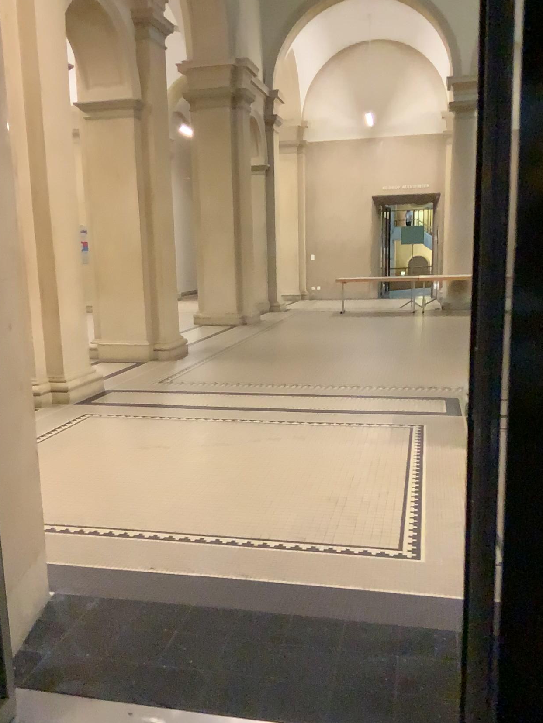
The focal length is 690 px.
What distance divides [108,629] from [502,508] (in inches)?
67.0

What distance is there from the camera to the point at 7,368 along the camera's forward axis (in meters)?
2.44

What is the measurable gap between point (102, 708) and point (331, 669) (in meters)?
0.74

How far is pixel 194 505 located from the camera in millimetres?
3797

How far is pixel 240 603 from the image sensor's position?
2.74 metres

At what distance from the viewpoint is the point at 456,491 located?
12.8 feet

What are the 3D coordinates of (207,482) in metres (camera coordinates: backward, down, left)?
(-4.17, 0.73, 0.39)

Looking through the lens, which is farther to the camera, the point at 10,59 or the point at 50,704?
the point at 10,59

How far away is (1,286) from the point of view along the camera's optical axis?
92.6 inches

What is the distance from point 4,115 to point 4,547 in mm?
1532

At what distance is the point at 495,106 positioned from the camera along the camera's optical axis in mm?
1604

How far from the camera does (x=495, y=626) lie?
143 cm

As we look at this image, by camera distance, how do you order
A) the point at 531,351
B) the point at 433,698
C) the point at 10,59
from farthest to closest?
1. the point at 10,59
2. the point at 433,698
3. the point at 531,351

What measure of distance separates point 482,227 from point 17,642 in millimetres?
2080

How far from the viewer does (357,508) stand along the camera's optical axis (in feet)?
12.1

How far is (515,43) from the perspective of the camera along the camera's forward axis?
5.00ft

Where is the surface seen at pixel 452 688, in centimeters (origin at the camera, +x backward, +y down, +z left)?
(-213, 101, -56)

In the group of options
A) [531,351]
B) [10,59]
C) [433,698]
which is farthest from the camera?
[10,59]

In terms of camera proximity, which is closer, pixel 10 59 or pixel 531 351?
pixel 531 351

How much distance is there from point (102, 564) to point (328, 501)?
4.22ft

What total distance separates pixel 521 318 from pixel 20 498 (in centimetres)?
197

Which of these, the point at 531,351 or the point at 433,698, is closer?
the point at 531,351

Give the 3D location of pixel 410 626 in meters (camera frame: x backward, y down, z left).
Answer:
(-2.53, 0.97, -0.51)
